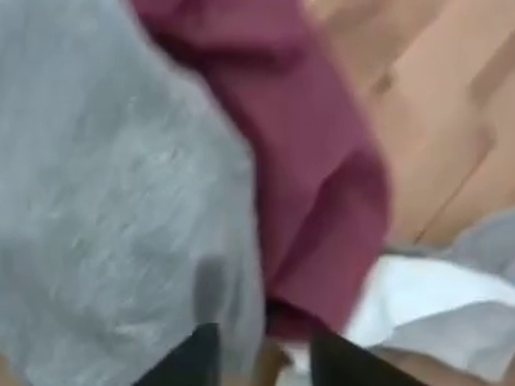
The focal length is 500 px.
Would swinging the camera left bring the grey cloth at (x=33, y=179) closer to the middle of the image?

Yes

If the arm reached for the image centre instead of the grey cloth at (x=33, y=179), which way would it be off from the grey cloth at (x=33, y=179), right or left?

Right

